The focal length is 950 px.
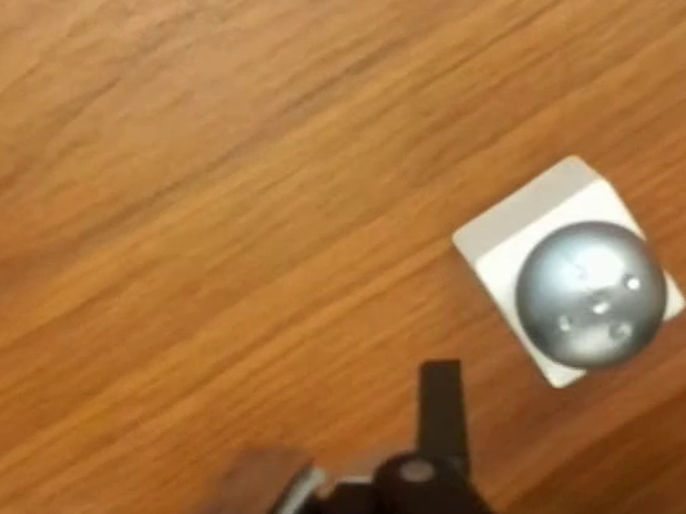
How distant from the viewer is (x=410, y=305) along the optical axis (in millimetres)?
232

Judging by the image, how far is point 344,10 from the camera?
228 mm

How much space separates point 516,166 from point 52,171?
0.370ft

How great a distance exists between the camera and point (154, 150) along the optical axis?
0.238 m

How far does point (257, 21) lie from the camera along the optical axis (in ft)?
0.757

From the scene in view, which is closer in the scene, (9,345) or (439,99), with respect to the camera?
(439,99)

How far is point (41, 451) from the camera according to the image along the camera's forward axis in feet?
0.819

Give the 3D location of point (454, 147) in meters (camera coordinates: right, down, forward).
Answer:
(0.027, -0.026, 0.227)

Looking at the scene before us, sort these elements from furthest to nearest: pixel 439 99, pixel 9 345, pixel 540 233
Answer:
pixel 9 345
pixel 439 99
pixel 540 233

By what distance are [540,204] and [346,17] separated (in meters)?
0.065

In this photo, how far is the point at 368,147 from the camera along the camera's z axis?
230mm

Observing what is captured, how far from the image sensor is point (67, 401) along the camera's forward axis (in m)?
0.247

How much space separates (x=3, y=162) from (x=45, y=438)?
0.229 feet

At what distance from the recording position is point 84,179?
0.790ft

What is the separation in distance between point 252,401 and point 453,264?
0.061 meters

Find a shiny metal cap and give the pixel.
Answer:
(593, 293)

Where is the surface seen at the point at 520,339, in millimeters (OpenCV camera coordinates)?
(43, 20, 226)

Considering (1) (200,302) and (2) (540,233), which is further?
(1) (200,302)
